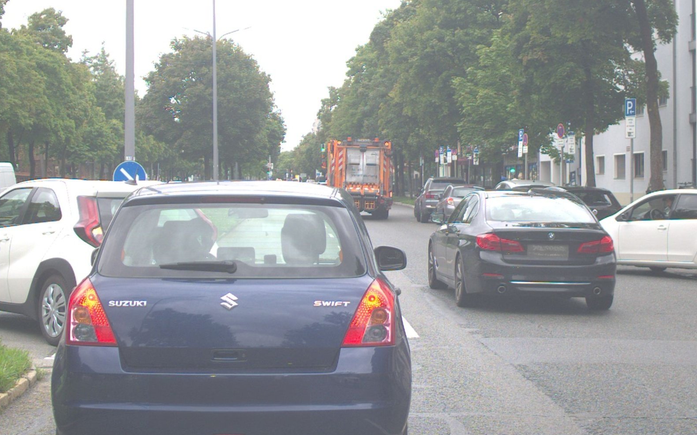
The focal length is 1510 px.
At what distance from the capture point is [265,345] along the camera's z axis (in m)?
6.73

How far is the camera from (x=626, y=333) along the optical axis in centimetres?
1578

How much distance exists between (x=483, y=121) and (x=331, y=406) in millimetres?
48406

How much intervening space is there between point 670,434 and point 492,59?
50125mm

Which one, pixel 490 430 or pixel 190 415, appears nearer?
pixel 190 415

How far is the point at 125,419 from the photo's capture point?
21.9 feet

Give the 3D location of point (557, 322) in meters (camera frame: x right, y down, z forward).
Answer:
(2.29, 1.14, 16.56)

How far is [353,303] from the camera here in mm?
6789

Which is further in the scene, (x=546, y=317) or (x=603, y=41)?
(x=603, y=41)

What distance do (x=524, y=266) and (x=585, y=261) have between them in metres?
0.66

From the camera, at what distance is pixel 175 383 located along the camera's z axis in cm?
665

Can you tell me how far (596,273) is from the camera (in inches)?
659

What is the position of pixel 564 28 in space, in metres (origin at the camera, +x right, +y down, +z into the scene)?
(5.82, -5.06, 40.52)

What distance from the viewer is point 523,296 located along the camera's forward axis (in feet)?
55.4

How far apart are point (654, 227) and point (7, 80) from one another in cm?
5689

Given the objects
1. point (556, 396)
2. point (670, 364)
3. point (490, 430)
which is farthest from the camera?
point (670, 364)

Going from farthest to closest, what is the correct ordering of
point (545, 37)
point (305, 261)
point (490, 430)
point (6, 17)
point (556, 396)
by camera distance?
1. point (6, 17)
2. point (545, 37)
3. point (556, 396)
4. point (490, 430)
5. point (305, 261)

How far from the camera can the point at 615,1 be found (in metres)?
34.5

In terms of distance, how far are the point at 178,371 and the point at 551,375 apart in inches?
233

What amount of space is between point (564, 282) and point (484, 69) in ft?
126

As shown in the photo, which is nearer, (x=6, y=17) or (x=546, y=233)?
(x=546, y=233)

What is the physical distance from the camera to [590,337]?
1523 centimetres

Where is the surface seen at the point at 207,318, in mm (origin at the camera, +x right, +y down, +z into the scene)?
(-629, 451, 6717)
